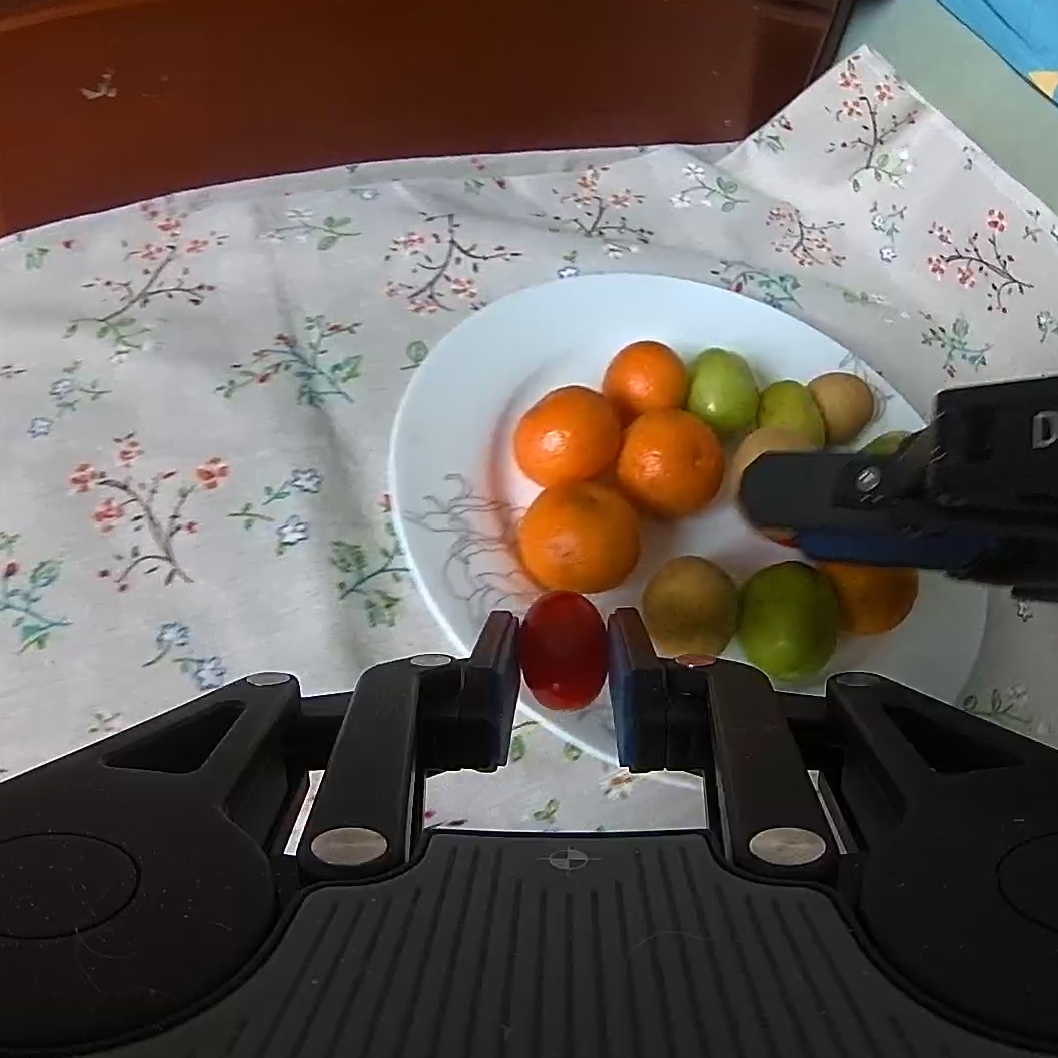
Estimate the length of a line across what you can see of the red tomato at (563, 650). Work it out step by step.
Real size ≈ 2.4 cm
Opposite edges: (563, 591), (563, 709)
Apparent size = 709 - 591 = 118 px
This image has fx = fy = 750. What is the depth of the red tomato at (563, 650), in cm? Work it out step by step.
Distance = focal length × real size / apparent size = 750 × 2.4 / 118 = 15.3 cm
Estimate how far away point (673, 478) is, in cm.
21.9
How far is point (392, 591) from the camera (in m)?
0.206
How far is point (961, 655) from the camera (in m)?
0.211
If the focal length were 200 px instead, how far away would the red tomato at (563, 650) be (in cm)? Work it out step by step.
Distance = focal length × real size / apparent size = 200 × 2.4 / 118 = 4.1 cm
